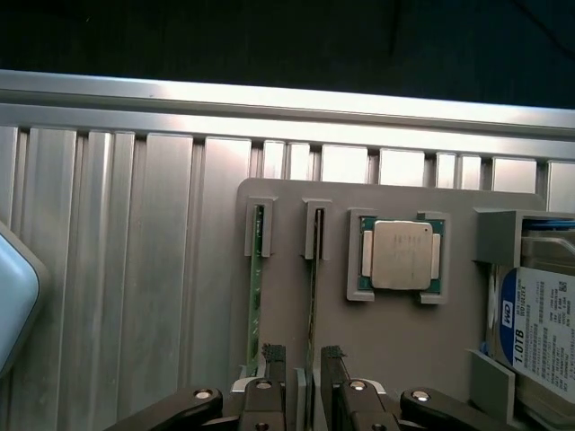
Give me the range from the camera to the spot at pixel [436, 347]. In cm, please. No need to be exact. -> 23 cm
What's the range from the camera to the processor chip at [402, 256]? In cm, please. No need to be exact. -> 22 cm
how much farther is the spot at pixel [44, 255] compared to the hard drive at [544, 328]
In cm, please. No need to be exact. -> 6 cm
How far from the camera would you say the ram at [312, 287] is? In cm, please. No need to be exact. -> 22 cm
